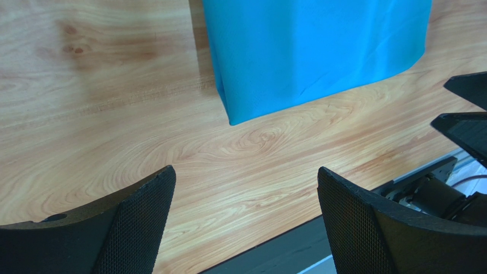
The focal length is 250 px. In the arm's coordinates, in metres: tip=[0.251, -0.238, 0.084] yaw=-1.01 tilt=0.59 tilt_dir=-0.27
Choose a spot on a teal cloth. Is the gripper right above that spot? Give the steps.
Teal cloth: at (299, 50)
Going straight down, the gripper lands at: (207, 124)
Gap right in the picture ~ 0.065 m
Gap up in the picture ~ 0.060 m
Picture right, in the arm's axes = (cos(yaw), sin(yaw)) = (cos(-1.01), sin(-1.01)) = (0.532, -0.847)
Picture up, in the arm's axes = (-sin(yaw), cos(yaw)) = (0.847, 0.532)
Move = gap right * picture right + gap up * picture up = 0.065 * (0.532, -0.847) + 0.060 * (0.847, 0.532) = (0.085, -0.023) m
New position = tip + move = (0.251, -0.238) + (0.085, -0.023) = (0.336, -0.261) m
Distance to move = sqrt(0.085**2 + (-0.023)**2) = 0.088 m
Lined up (within 0.02 m)? 0.088 >= 0.02, so no
